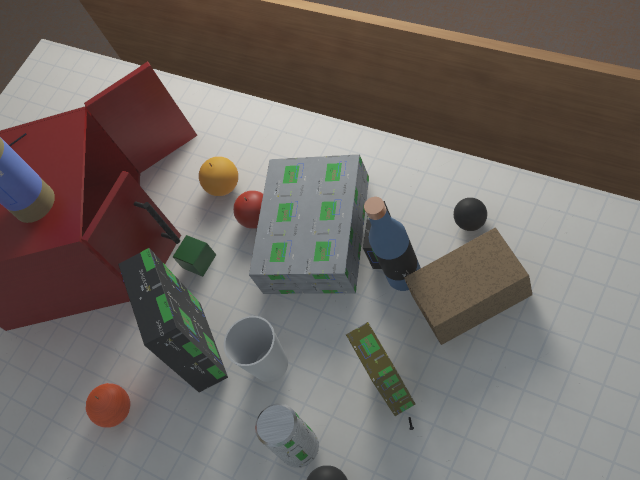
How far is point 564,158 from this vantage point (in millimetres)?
1725

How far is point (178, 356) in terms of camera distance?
138.8 cm

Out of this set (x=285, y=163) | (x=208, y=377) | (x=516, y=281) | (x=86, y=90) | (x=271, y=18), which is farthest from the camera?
(x=86, y=90)

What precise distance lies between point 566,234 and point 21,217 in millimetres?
904

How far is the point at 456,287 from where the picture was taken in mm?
1385

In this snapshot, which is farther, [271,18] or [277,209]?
[271,18]

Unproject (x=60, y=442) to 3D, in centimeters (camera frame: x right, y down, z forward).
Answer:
(-44.8, 35.0, 153.2)

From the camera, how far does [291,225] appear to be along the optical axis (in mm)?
1524

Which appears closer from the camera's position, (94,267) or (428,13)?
(94,267)

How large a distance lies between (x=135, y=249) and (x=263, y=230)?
230 millimetres

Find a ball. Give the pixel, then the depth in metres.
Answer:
[470,214], 1.464 metres

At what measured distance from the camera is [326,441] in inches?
55.07

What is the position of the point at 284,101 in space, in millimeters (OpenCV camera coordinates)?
(-84, -326, 2087)

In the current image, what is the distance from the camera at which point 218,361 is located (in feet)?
4.886

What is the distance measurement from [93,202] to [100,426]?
0.485 m

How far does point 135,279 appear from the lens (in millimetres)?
1389

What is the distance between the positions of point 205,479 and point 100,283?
0.396 meters

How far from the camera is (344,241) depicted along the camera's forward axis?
4.852 feet
